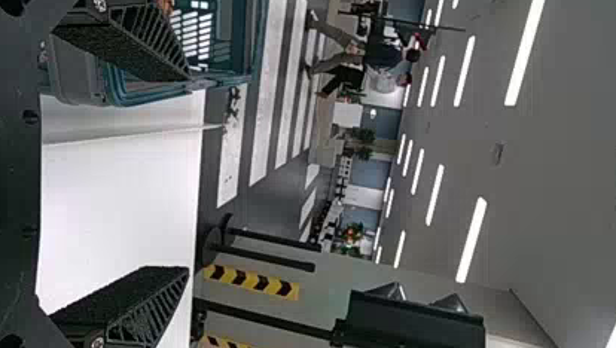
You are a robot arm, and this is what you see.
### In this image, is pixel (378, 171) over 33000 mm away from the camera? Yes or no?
No.

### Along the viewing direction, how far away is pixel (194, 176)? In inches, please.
About 27.3 in.

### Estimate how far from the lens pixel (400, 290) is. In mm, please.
About 1949 mm.

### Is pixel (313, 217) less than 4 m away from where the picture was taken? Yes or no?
No.

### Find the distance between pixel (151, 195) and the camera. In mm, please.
About 561 mm.

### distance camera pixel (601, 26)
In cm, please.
About 244.5 cm.

